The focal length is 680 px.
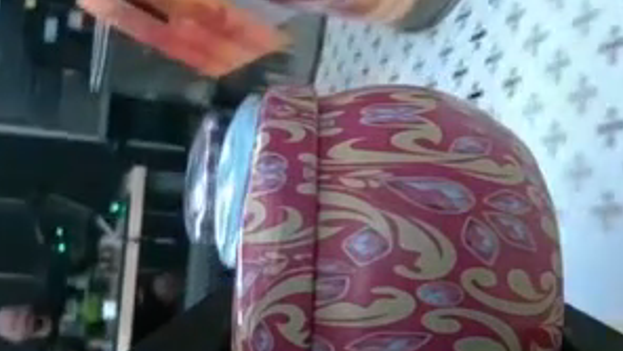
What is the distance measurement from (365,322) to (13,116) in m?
3.221

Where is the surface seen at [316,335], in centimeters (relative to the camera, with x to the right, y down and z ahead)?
(0.1, 1.7, 7.4)

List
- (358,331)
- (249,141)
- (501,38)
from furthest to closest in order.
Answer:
(249,141) → (501,38) → (358,331)

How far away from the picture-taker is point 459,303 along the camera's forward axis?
7.5cm

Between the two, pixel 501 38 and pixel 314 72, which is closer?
pixel 501 38

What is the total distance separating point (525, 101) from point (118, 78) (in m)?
0.182

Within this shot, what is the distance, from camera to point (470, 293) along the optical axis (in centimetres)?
7.5

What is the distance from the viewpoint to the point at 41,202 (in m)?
2.961

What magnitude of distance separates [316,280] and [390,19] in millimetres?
139

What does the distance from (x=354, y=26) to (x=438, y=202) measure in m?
0.197

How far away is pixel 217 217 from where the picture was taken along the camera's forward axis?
265 mm

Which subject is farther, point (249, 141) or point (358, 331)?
point (249, 141)

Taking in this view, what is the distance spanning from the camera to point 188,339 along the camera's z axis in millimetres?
81

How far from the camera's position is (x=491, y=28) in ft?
0.584

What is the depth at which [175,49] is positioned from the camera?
0.204 meters

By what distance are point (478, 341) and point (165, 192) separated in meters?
2.985

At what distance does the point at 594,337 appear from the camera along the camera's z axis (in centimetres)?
8.3

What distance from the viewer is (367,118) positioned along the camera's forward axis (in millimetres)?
85

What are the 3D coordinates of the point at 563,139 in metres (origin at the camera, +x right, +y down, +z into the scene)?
(0.054, -0.008, 0.147)

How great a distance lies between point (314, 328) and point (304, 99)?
0.097 ft

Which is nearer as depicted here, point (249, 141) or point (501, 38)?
point (501, 38)

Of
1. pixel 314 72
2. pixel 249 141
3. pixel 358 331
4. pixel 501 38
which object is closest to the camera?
pixel 358 331

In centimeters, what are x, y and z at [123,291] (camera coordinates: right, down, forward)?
(-80.4, 49.5, 289.2)
